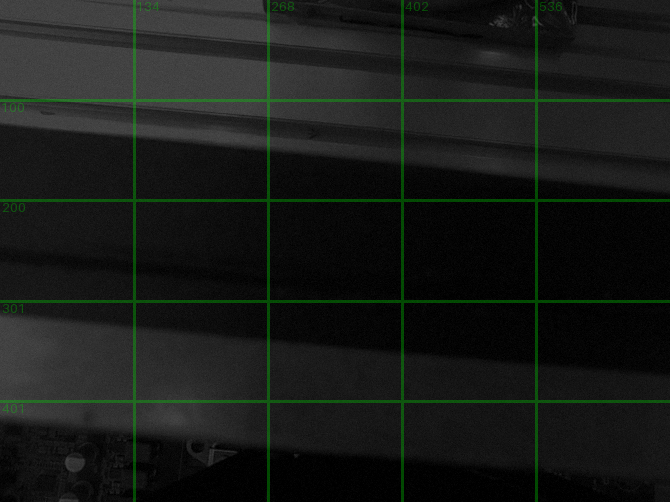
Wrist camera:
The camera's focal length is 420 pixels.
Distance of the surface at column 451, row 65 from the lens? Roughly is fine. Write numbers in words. twenty-one centimetres
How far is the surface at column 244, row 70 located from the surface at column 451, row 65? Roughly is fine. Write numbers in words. eleven centimetres
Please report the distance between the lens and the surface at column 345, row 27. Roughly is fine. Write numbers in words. twenty-one centimetres
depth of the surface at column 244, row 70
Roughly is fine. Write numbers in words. twenty-one centimetres
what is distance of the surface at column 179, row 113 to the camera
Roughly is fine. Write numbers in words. twenty-one centimetres
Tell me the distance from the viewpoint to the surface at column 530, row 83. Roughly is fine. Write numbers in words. twenty-one centimetres
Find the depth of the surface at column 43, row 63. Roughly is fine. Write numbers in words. twenty-one centimetres
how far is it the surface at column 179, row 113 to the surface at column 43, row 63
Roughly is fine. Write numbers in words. seven centimetres
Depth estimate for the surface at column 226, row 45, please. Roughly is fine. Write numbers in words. twenty-one centimetres
